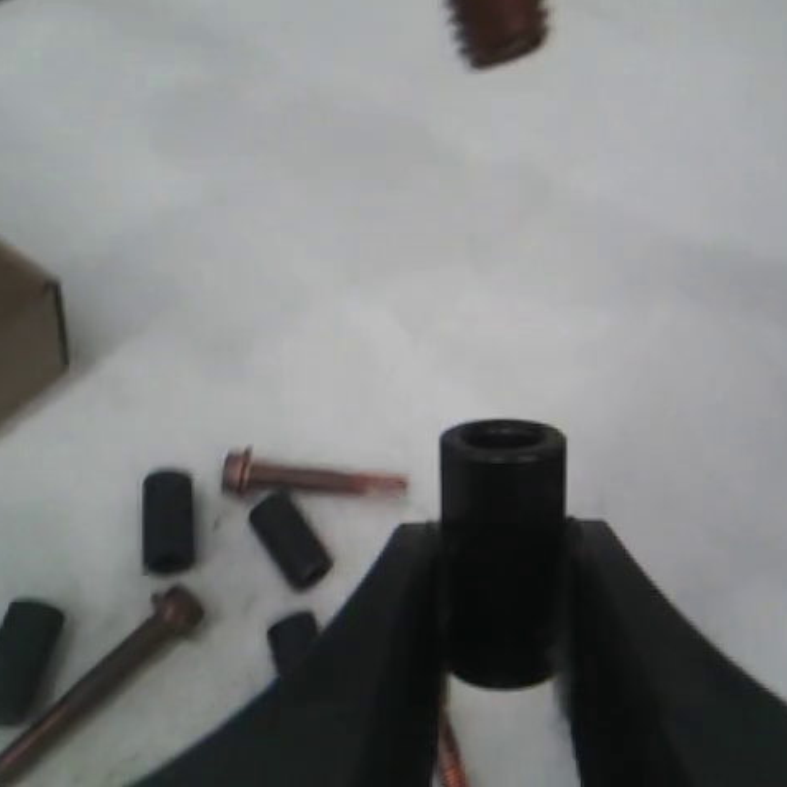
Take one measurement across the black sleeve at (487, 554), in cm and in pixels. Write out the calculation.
Actual span: about 1.6 cm
Opposite edges: (444, 554), (565, 554)
Span in the image = 565 - 444 = 121 px
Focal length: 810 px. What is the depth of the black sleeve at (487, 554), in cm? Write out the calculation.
Distance = focal length * actual span / span in the image = 810 * 1.6 / 121 = 10.7 cm
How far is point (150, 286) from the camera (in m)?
0.433
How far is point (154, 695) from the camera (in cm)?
29.9
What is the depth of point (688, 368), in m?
0.525
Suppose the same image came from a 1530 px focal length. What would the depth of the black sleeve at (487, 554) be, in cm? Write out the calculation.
Distance = focal length * actual span / span in the image = 1530 * 1.6 / 121 = 20.2 cm
